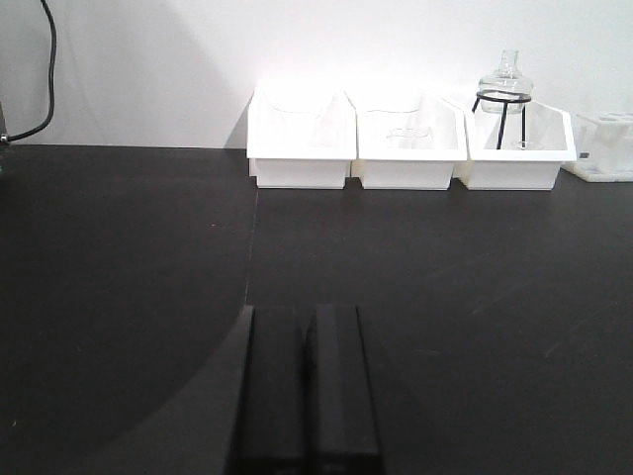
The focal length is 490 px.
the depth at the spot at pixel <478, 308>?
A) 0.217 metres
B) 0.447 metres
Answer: B
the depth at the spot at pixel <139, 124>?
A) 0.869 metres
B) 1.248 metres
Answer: A
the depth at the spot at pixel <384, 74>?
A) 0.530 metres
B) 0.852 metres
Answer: B
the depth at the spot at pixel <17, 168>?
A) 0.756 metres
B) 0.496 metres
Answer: A
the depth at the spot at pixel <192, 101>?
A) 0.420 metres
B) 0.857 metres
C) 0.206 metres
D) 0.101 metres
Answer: B
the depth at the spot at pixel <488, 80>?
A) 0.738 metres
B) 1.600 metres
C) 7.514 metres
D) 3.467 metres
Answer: A
